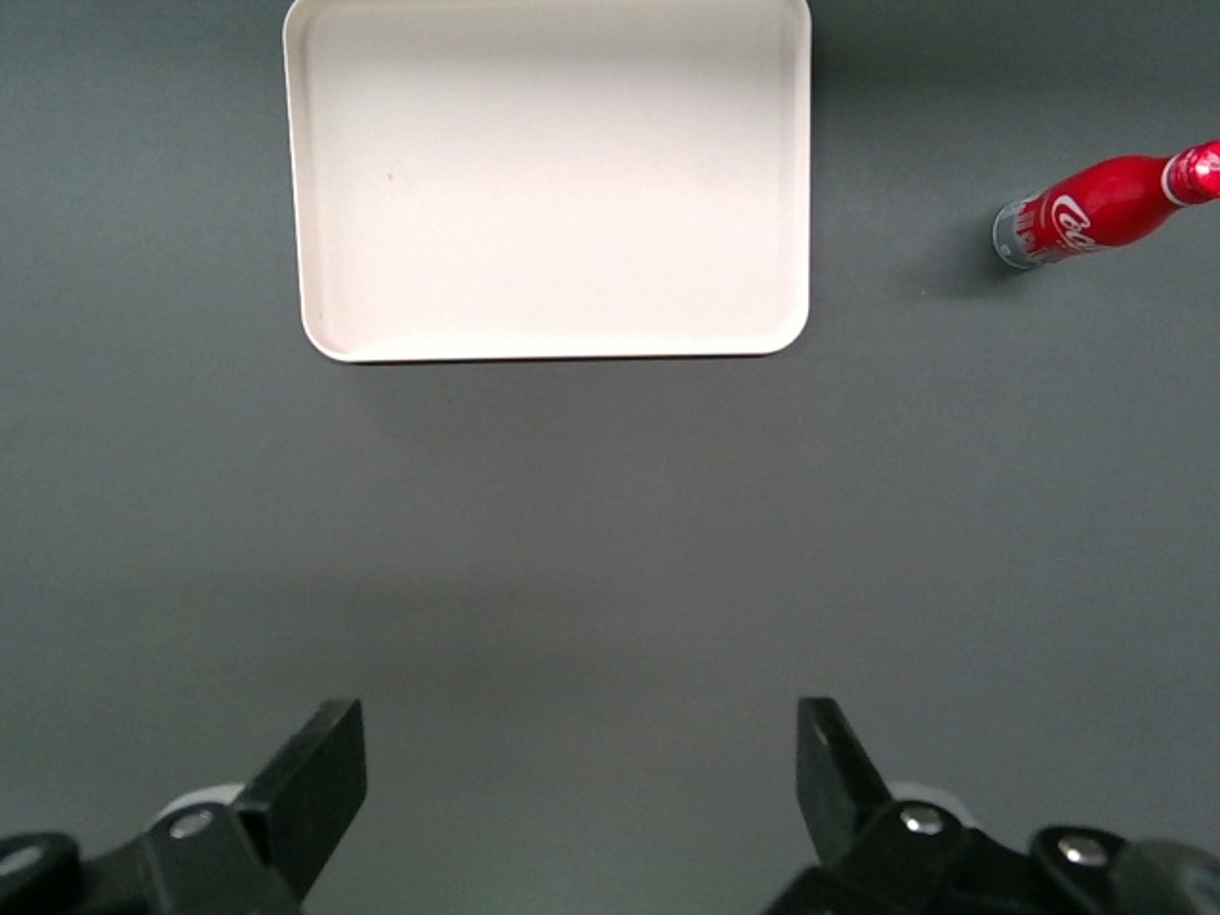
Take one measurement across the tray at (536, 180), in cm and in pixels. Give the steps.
Physical size ≈ 37.5 cm
Edges: (294, 181), (807, 181)
Apparent size = 807 − 294 = 513 px
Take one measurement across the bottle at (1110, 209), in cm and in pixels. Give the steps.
Physical size ≈ 4.9 cm
Edges: (1099, 164), (1119, 245)
Apparent size = √((1119 − 1099)² + (245 − 164)²) = 83 px
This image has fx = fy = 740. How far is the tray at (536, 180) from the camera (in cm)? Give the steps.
Depth = focal length × physical size / apparent size = 740 × 37.5 / 513 = 54.1 cm
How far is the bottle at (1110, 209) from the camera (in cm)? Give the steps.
Depth = focal length × physical size / apparent size = 740 × 4.9 / 83 = 43.7 cm
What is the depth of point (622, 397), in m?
0.552
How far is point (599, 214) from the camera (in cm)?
53.9
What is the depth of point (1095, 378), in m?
0.548
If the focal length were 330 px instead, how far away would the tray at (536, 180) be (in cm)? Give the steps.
Depth = focal length × physical size / apparent size = 330 × 37.5 / 513 = 24.1 cm
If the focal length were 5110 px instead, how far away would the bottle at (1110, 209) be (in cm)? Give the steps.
Depth = focal length × physical size / apparent size = 5110 × 4.9 / 83 = 301.7 cm
